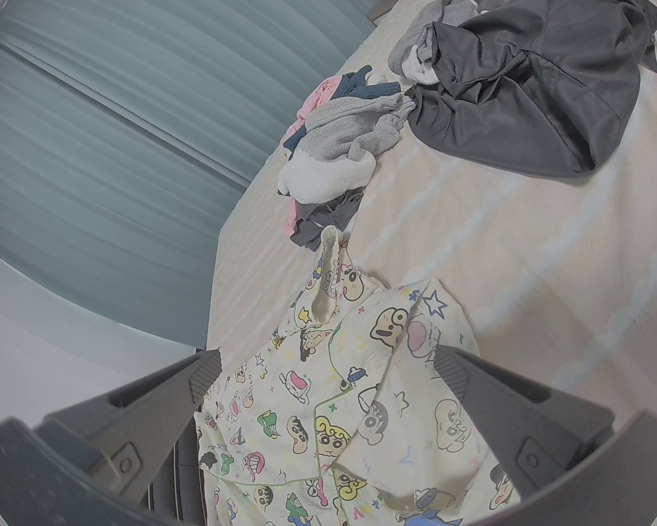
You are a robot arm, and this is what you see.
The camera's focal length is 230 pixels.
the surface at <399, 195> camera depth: 12 inches
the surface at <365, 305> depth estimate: 9 inches
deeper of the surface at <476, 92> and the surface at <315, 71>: The surface at <315, 71>
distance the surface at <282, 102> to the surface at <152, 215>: 43 inches
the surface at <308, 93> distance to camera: 45 inches
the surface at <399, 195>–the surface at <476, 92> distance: 7 inches
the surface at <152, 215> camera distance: 48 inches
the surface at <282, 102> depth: 44 inches
